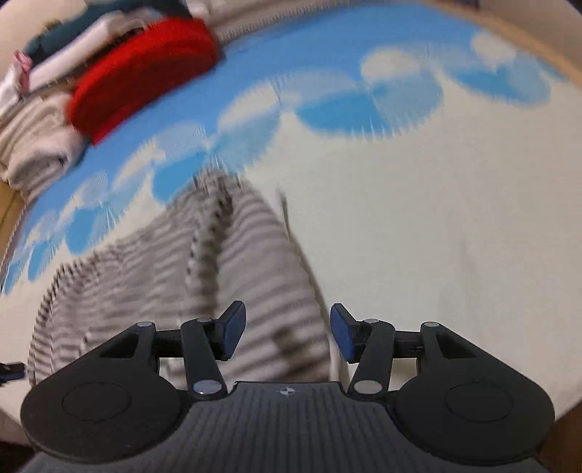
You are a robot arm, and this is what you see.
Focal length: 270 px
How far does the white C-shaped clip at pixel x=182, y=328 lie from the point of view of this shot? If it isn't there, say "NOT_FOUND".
NOT_FOUND
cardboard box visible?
no
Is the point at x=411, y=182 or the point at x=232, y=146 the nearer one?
the point at x=411, y=182
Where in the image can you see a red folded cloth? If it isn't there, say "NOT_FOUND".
x=142, y=69
